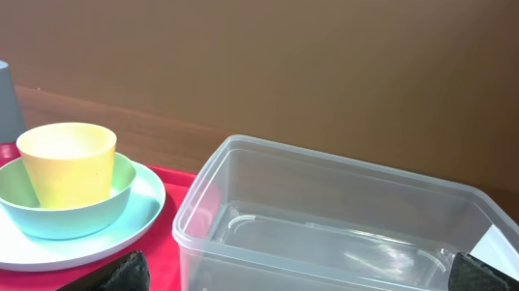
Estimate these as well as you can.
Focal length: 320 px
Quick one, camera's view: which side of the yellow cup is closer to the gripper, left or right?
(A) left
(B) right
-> (B)
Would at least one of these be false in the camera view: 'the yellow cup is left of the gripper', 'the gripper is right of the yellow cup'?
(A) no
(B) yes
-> (A)
